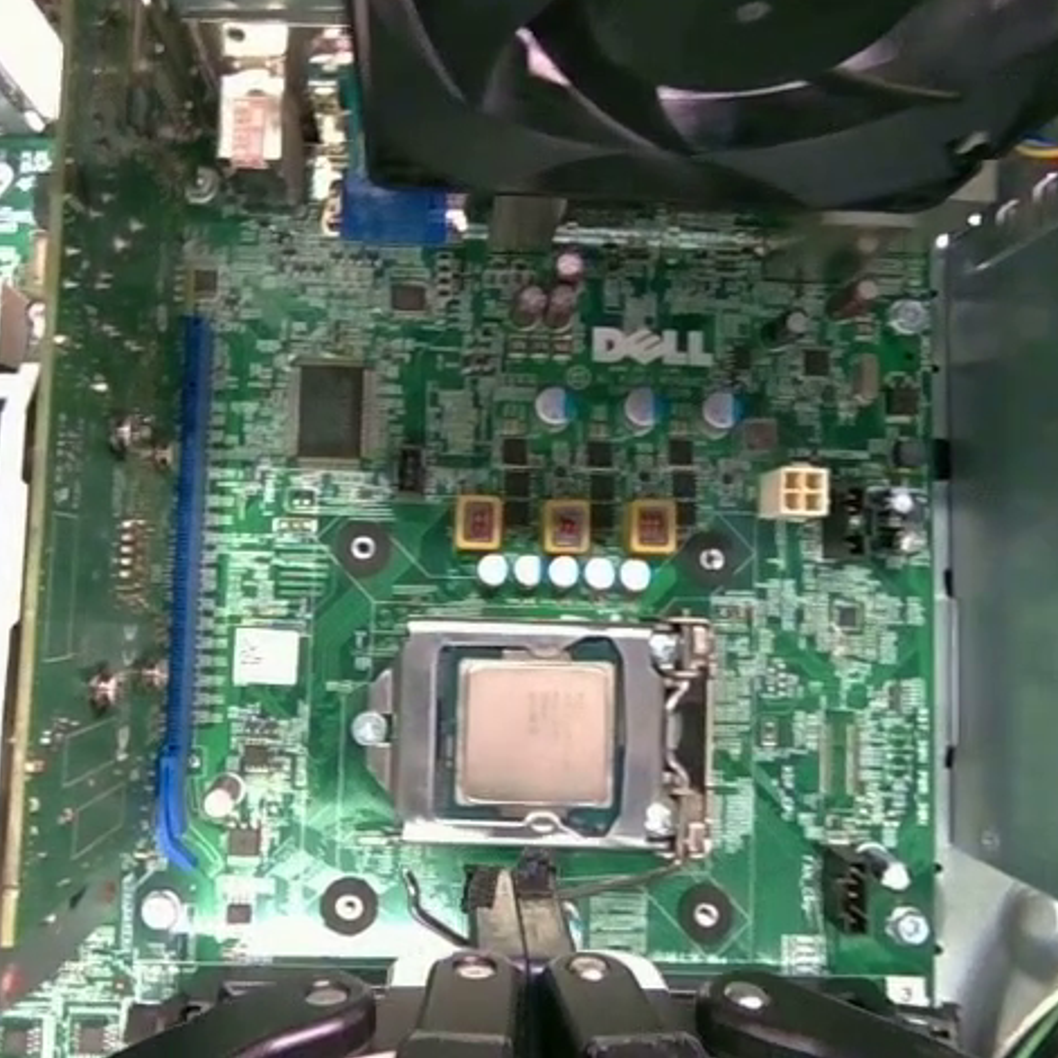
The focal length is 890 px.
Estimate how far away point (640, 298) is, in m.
0.197
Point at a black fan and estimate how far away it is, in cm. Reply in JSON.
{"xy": [746, 82], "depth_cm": 11.3}
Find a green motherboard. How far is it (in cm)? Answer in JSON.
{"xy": [410, 386], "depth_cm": 19.4}
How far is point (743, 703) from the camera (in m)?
0.191
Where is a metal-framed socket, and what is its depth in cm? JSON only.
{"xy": [678, 734], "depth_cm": 18.8}
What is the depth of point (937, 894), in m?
0.199
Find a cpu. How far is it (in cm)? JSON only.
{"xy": [536, 734], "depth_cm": 18.4}
